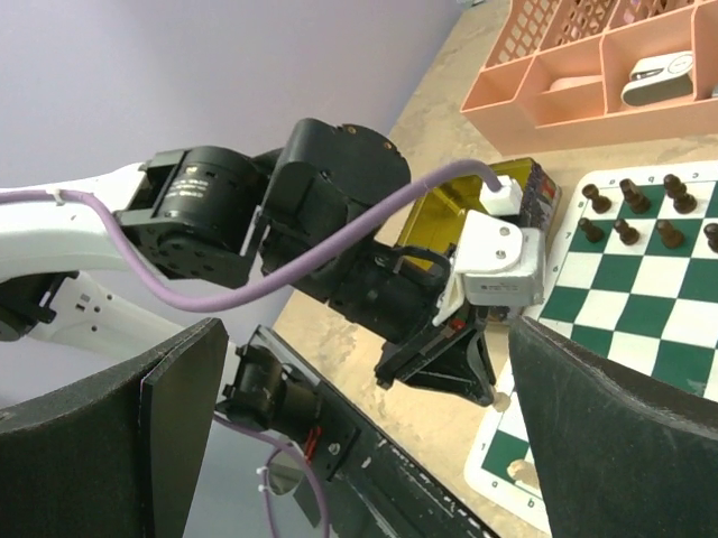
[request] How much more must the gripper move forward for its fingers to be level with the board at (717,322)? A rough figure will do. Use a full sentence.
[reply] Along the tool axis, the board at (717,322) sits beyond the tool tip by 11 cm.
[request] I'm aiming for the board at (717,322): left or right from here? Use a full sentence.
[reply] Relative to the gripper, the board at (717,322) is on the right.
